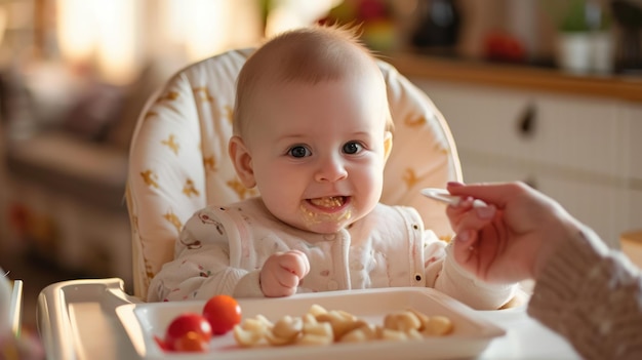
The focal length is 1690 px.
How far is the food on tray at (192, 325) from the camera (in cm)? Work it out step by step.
Edge pixels: (161, 349), (240, 307)
True span ≈ 5.6 cm
Span in the image = sqrt((240 - 161)^2 + (349 - 307)^2) = 89 px
Depth = focal length * true span / span in the image = 1690 * 5.6 / 89 = 106.3 cm
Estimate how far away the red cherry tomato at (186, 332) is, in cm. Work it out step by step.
Edge pixels: (165, 333), (212, 333)
True span ≈ 2.9 cm
Span in the image = 212 - 165 = 47 px
Depth = focal length * true span / span in the image = 1690 * 2.9 / 47 = 104.3 cm
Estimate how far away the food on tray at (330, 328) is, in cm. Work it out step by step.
Edge pixels: (233, 328), (452, 322)
True span ≈ 13.9 cm
Span in the image = sqrt((452 - 233)^2 + (328 - 322)^2) = 219 px
Depth = focal length * true span / span in the image = 1690 * 13.9 / 219 = 107.3 cm
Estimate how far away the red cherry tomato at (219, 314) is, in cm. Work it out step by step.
Edge pixels: (213, 297), (231, 330)
True span ≈ 2.5 cm
Span in the image = sqrt((231 - 213)^2 + (330 - 297)^2) = 38 px
Depth = focal length * true span / span in the image = 1690 * 2.5 / 38 = 111.2 cm
